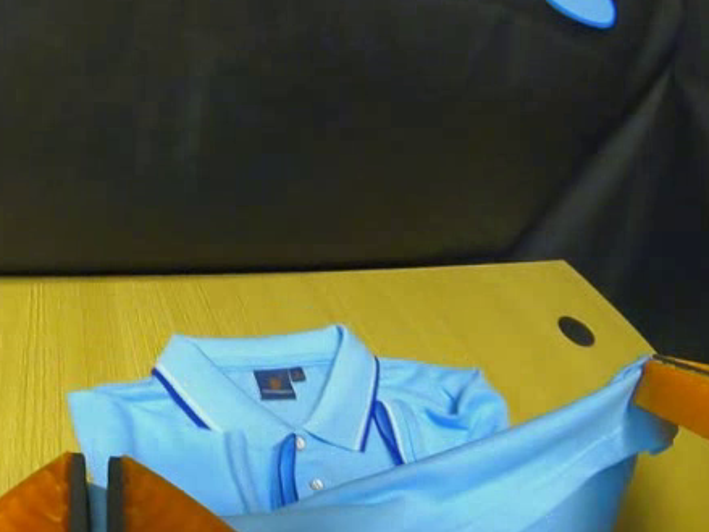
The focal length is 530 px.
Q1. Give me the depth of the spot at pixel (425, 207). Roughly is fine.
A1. Approx. 50 cm

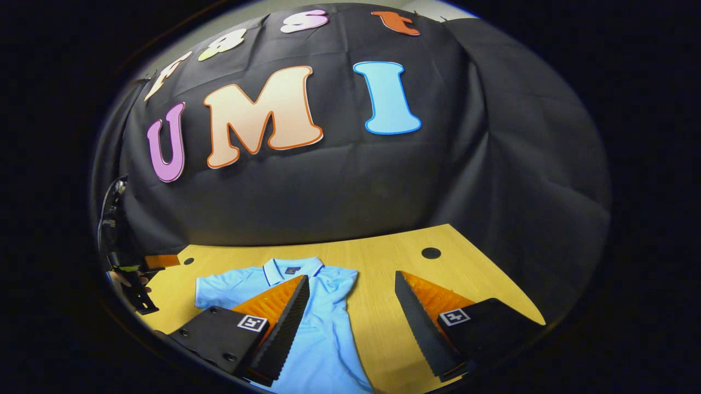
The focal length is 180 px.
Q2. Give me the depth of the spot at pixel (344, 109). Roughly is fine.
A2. Approx. 42 cm

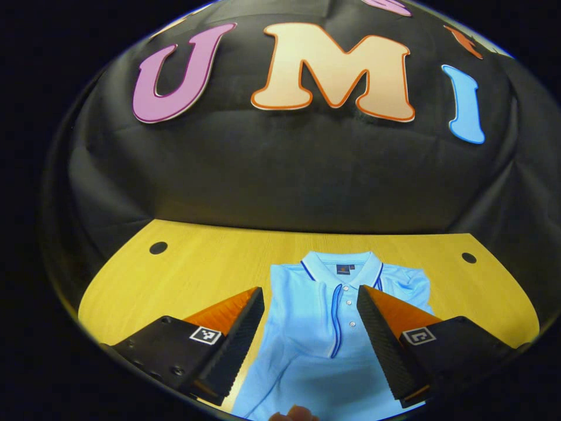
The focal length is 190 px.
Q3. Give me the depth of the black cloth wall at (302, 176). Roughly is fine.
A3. Approx. 38 cm

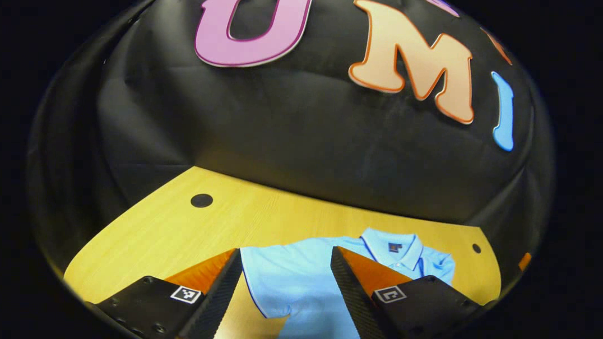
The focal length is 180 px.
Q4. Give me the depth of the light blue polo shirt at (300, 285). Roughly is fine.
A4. Approx. 22 cm

